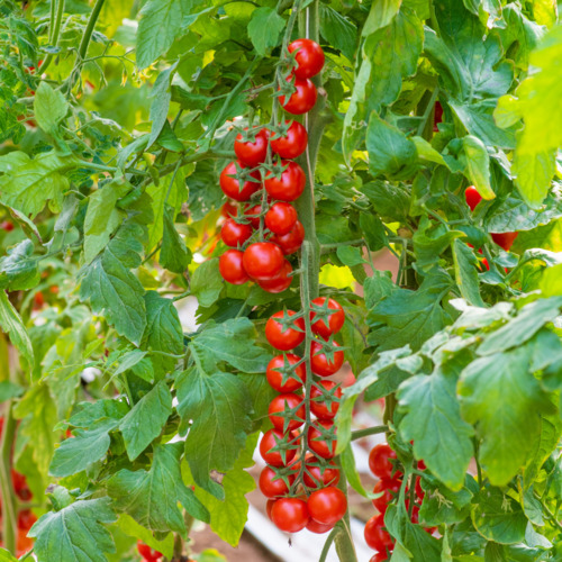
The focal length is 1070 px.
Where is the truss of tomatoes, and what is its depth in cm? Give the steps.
Pixel: (273, 177)
Edge pixels: (244, 282), (302, 39)
Apparent span = sqrt((302 - 244)^2 + (282 - 39)^2) = 250 px
True span ≈ 18.5 cm
Depth = focal length * true span / apparent span = 1070 * 18.5 / 250 = 79.2 cm
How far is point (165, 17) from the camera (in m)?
0.817
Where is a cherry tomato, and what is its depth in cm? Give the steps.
Pixel: (263, 260)
Edge pixels: (242, 262), (283, 259)
Apparent span = sqrt((283 - 242)^2 + (262 - 259)^2) = 41 px
True span ≈ 3.1 cm
Depth = focal length * true span / apparent span = 1070 * 3.1 / 41 = 80.9 cm
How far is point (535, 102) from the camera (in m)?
0.551
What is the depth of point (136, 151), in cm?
83.7
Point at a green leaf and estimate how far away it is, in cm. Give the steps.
Pixel: (502, 409)
Edge pixels: (500, 353), (505, 483)
Apparent span = sqrt((505 - 500)^2 + (483 - 353)^2) = 130 px
True span ≈ 7.2 cm
Depth = focal length * true span / apparent span = 1070 * 7.2 / 130 = 59.3 cm
